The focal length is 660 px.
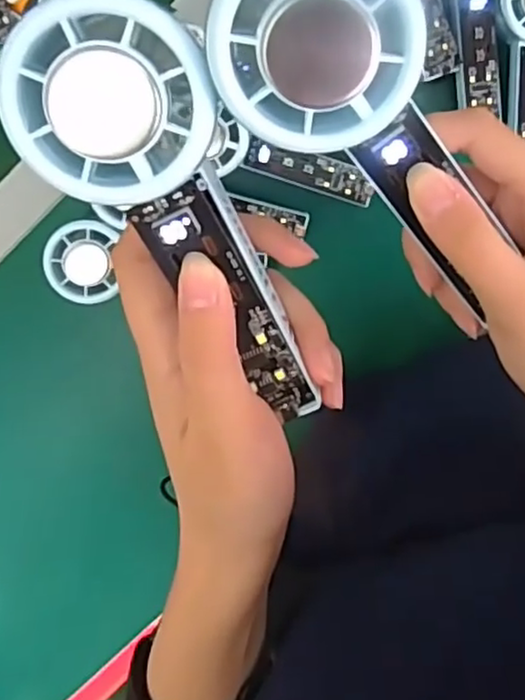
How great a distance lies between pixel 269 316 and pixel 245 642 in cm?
13.7

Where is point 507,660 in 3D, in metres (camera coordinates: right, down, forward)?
(0.089, 0.109, 0.245)

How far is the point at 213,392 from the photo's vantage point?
8.40 inches

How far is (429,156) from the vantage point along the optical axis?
0.658 feet

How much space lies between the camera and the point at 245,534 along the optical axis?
9.34 inches

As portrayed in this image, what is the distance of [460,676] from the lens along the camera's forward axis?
9.63 inches

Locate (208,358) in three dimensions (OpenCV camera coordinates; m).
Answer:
(-0.016, 0.001, 0.211)

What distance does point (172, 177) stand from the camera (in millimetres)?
190

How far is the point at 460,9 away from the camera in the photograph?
0.401 metres

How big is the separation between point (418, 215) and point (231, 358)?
0.076 metres

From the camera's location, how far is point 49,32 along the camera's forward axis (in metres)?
0.171

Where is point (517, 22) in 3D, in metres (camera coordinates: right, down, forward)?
(0.167, -0.216, 0.388)

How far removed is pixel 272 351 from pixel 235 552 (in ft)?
0.232

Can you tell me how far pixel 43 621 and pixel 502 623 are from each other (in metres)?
0.520

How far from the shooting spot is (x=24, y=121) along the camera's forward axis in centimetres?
18.1

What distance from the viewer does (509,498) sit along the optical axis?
323 mm
